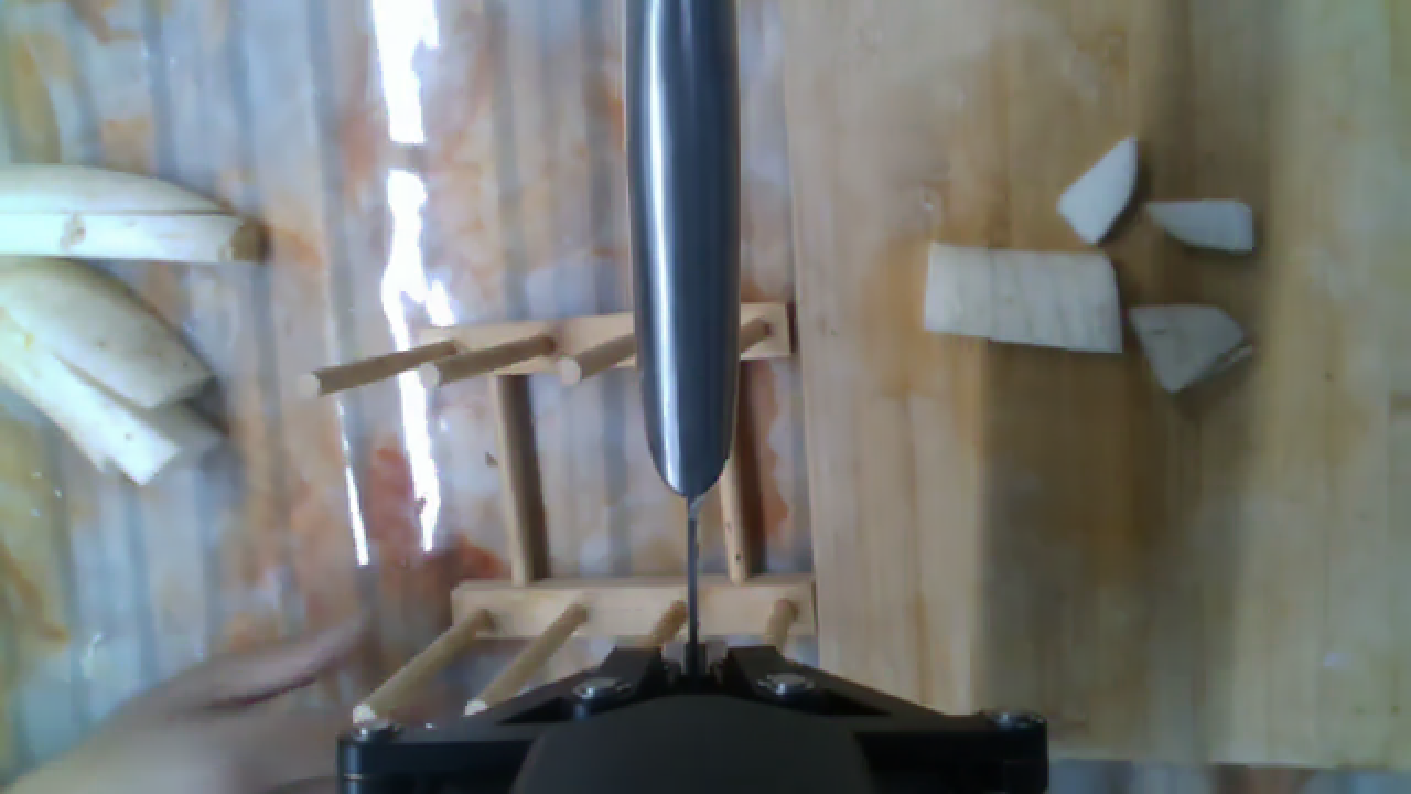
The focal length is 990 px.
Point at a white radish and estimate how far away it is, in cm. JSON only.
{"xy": [1094, 201], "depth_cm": 34.0}
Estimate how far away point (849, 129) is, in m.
0.360
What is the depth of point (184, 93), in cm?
43.4
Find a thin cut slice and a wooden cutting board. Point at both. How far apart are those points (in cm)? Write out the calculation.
Thin cut slice: pixel (1006, 296), depth ≈ 33.9 cm
Wooden cutting board: pixel (1114, 552), depth ≈ 36.0 cm
Difference in the image plane ≈ 10.1 cm
Depth difference = 36.0 − 33.9 = 2.1 cm
Distance = √(difference in the image plane² + depth difference²) = √(10.1² + 2.1²) = 10.3 cm
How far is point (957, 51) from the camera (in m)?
0.348
